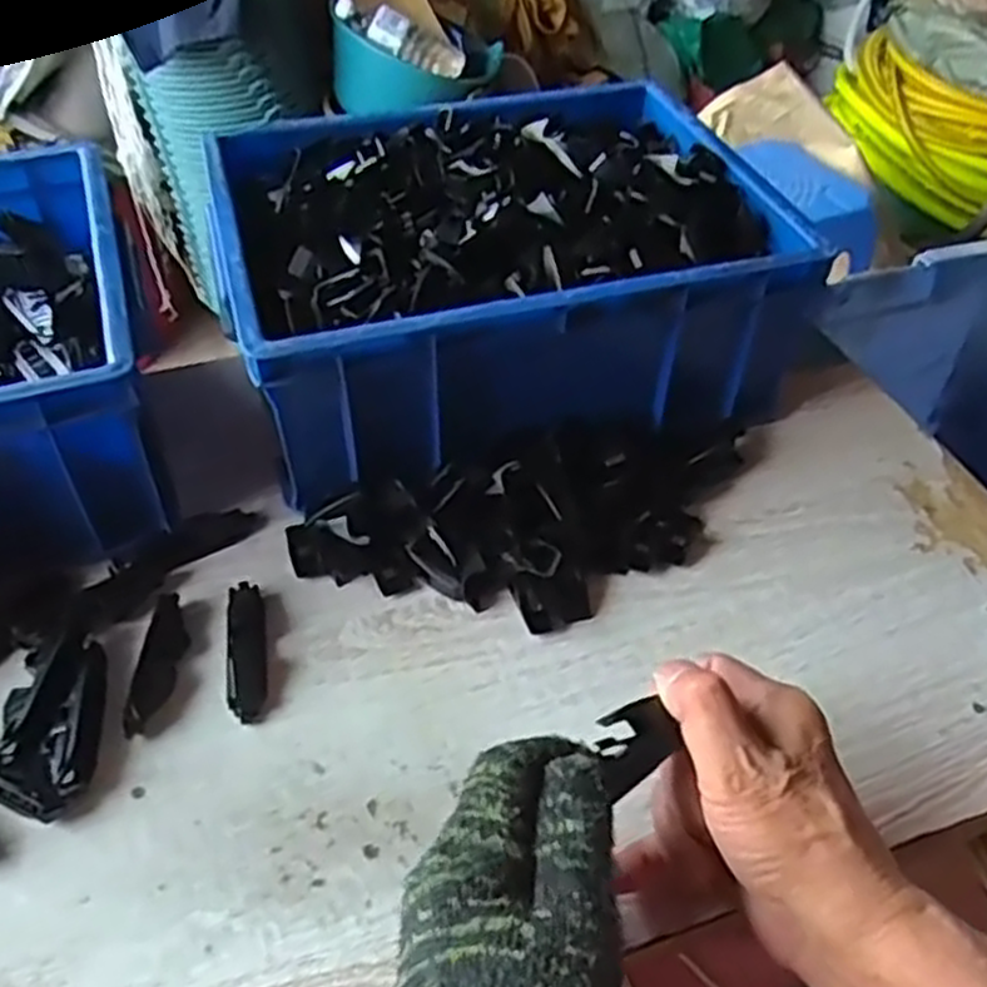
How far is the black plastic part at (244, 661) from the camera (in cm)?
47.8
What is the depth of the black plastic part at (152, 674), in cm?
46.4
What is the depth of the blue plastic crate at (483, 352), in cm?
60.6
